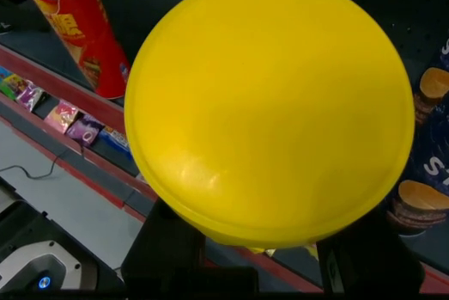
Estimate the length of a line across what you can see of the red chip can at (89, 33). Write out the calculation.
Actual size ~ 5.5 cm
Edges: (68, 48), (108, 21)
Size in pixels = sqrt((108 - 68)**2 + (48 - 21)**2) = 48 px
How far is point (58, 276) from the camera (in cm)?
41.7
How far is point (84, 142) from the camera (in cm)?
88.3
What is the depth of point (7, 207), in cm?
44.6
